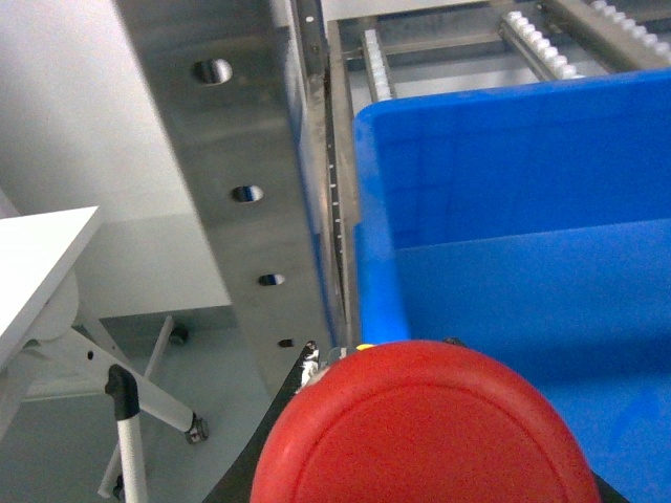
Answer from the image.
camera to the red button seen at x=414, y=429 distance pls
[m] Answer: 0.065 meters
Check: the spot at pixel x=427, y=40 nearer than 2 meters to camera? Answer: yes
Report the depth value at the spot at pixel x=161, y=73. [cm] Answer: 14.1 centimeters
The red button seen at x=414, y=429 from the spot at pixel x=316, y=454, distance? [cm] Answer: 1.5 centimeters
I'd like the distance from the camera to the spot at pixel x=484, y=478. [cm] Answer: 6.2 centimeters
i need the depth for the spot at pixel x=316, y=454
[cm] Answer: 6.4 centimeters
